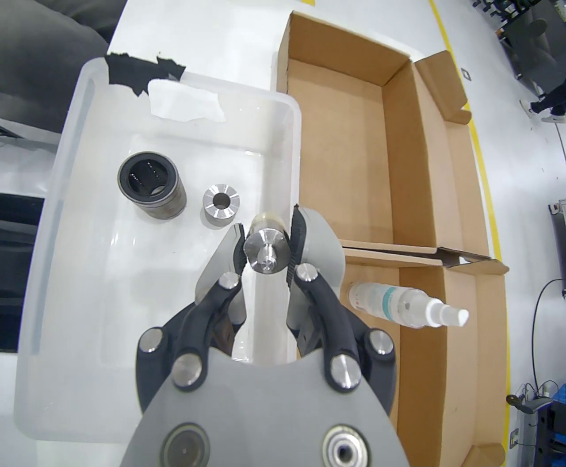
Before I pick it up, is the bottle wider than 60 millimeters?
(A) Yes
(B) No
B

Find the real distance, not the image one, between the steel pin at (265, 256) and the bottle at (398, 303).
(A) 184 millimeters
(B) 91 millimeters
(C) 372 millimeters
A

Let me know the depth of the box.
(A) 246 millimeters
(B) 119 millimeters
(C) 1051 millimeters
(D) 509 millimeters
A

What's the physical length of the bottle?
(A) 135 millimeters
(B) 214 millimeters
A

